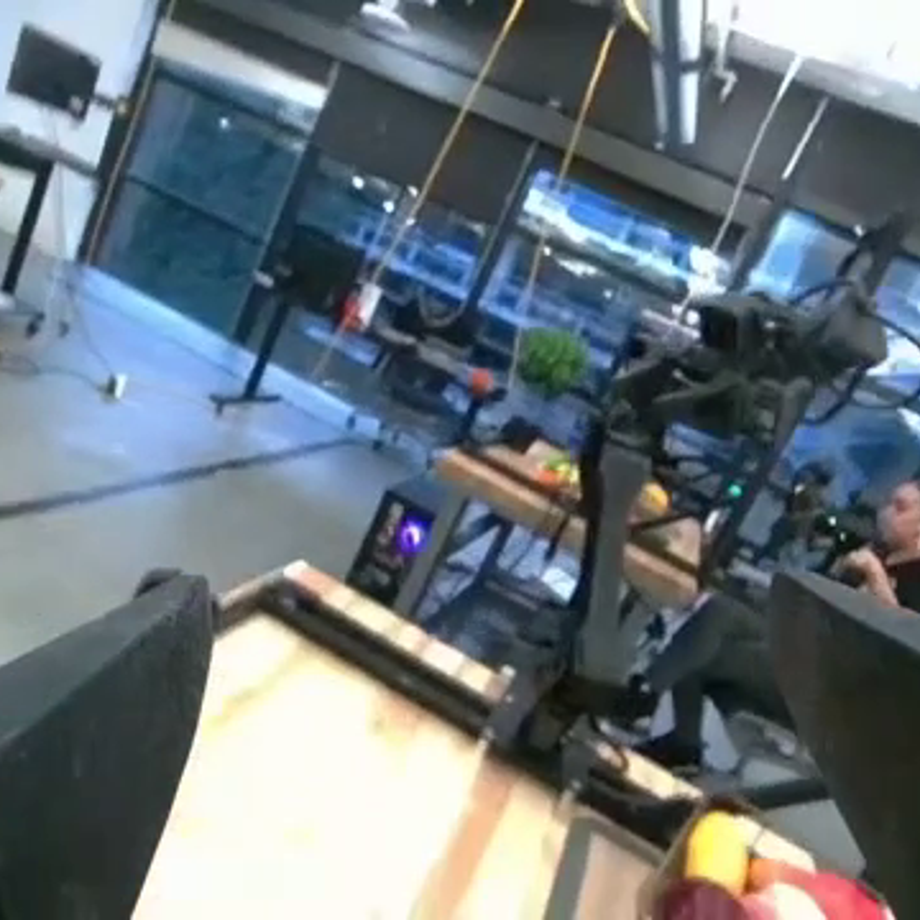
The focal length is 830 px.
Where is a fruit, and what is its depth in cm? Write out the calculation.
Position in the image: (716, 844)
Edges: (686, 842), (750, 858)
Size in pixels = √((750 - 686)² + (858 - 842)²) = 66 px
Real size ≈ 5.9 cm
Distance from the camera = focal length × real size / size in pixels = 830 × 5.9 / 66 = 74.2 cm
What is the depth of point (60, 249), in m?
5.246
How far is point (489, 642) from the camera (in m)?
3.044
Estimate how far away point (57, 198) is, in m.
5.070
